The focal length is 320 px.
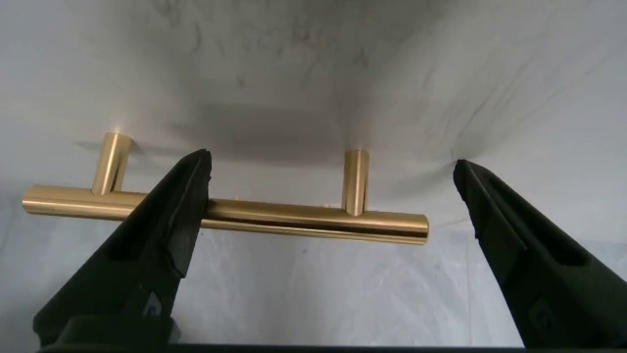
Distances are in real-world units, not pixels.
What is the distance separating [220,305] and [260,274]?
7.6cm

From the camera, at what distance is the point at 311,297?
0.513m

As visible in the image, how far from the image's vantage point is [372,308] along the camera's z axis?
0.513 meters

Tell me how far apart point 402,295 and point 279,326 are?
0.202 metres

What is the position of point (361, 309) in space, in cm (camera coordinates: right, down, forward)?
(7.8, 21.4, 51.2)

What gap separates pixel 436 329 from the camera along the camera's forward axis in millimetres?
512

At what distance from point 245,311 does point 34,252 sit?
36.6 cm

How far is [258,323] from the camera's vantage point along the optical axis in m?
0.504

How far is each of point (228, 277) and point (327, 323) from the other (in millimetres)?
174

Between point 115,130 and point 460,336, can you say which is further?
point 460,336

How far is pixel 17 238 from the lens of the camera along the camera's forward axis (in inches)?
21.11

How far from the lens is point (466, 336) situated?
1.688ft

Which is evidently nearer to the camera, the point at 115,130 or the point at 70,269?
the point at 115,130

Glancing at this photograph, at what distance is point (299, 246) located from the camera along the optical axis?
0.537 metres

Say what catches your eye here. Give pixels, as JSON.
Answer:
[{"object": "brass handle", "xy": [245, 213]}]

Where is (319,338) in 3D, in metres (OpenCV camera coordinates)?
(0.013, 0.262, 0.512)

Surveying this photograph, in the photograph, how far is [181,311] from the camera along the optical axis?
505 millimetres
